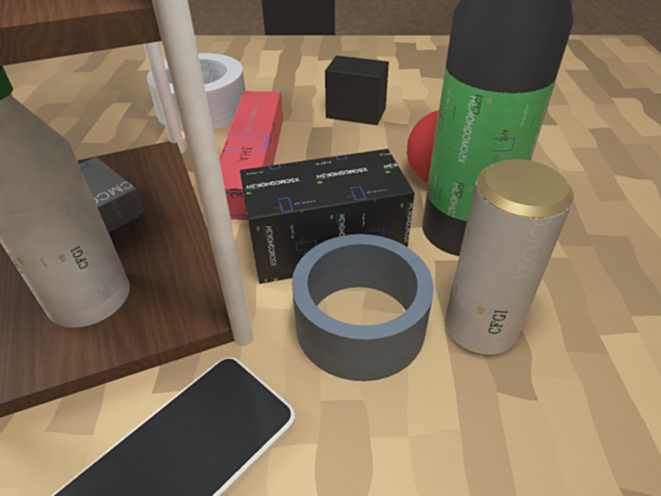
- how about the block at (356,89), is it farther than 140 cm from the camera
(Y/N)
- N
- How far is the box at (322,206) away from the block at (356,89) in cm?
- 25.2 cm
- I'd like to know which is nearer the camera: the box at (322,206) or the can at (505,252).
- the can
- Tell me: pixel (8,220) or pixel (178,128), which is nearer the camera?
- pixel (8,220)
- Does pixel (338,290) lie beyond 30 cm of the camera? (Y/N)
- Y
